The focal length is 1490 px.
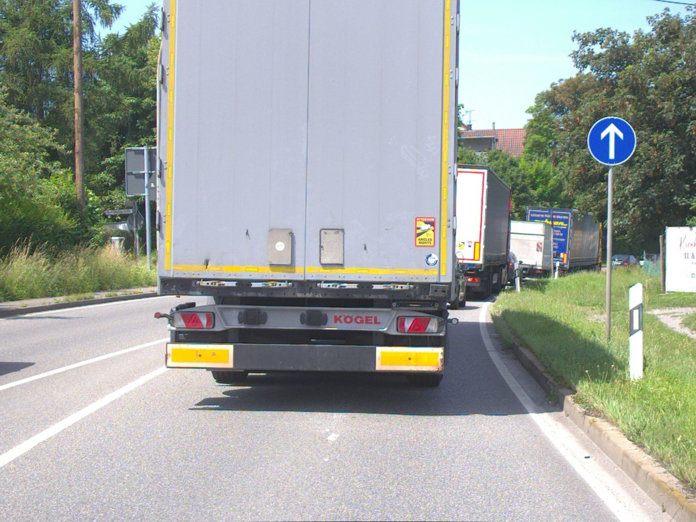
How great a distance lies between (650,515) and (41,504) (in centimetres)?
342

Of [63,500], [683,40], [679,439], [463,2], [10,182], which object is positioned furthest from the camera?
[683,40]

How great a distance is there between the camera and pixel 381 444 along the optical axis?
11.1 meters

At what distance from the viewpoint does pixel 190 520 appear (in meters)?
7.99

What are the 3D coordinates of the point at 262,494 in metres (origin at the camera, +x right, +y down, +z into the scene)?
(-0.51, 1.37, 8.82)

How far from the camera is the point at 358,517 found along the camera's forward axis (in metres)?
8.16

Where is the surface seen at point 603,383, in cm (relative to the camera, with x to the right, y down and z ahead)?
(230, 110, 1340)

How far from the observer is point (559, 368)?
14584 mm

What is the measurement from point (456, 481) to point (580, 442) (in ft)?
6.93

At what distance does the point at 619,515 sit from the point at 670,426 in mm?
2307

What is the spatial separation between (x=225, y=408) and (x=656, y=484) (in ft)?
16.9

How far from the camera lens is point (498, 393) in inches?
595

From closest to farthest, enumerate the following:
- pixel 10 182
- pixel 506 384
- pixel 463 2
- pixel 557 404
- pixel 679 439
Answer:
1. pixel 679 439
2. pixel 463 2
3. pixel 557 404
4. pixel 506 384
5. pixel 10 182

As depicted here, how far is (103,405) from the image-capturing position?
13.3 metres

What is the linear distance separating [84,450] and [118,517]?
8.06 ft

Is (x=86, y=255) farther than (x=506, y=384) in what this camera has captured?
Yes

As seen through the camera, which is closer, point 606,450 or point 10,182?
point 606,450

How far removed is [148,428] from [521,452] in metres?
3.33

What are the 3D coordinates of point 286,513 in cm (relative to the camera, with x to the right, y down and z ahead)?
(-34, 140, 829)

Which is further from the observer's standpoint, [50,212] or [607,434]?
[50,212]

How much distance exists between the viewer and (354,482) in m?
9.36

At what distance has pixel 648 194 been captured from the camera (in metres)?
44.0

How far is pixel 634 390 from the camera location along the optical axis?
1316cm
